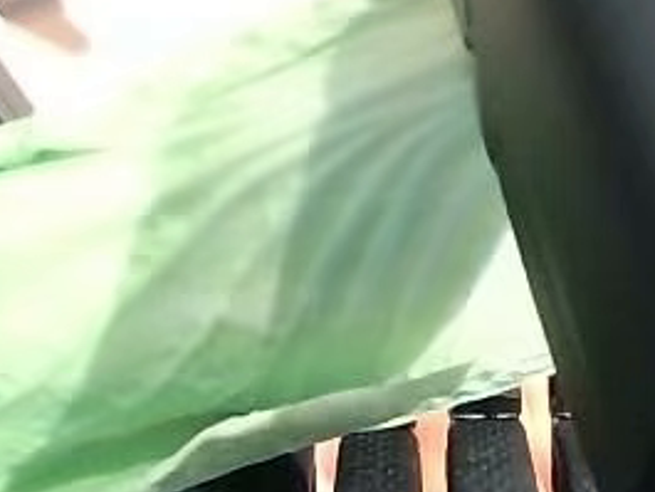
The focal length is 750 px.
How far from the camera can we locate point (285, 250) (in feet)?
0.38

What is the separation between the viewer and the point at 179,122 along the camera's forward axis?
0.12 m

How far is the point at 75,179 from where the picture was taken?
0.12m

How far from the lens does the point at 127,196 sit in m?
0.12

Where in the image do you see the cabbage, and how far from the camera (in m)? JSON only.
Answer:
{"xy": [122, 310], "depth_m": 0.117}

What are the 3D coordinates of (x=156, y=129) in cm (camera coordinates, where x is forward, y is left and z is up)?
(11.9, 2.4, 1.7)

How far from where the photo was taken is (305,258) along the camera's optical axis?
0.375ft

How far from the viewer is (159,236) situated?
117 mm

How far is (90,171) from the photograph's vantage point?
0.12m

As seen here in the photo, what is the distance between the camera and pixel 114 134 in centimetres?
12.1
